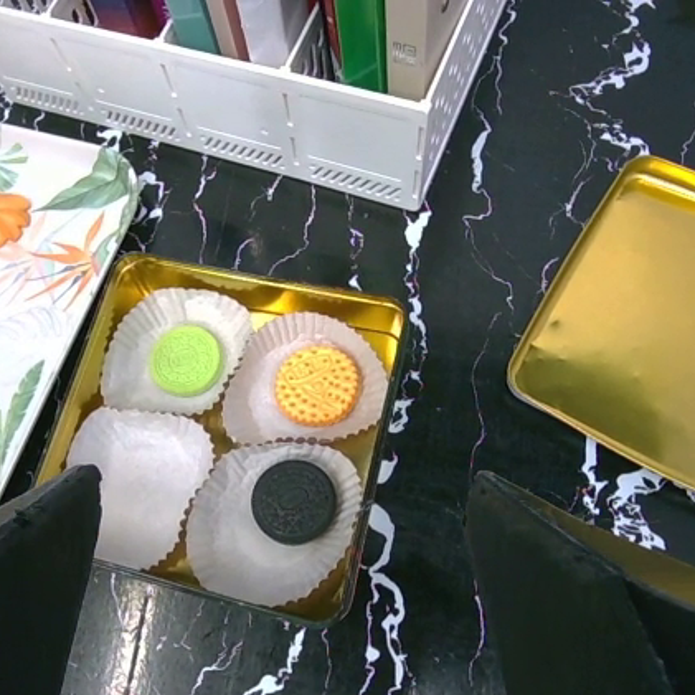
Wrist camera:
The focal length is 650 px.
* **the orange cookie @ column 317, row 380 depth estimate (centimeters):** 36.8
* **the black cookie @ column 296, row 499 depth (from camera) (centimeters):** 34.7
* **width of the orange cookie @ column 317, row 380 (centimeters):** 4.7
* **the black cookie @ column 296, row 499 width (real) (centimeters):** 4.5
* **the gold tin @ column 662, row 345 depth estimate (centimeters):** 36.3
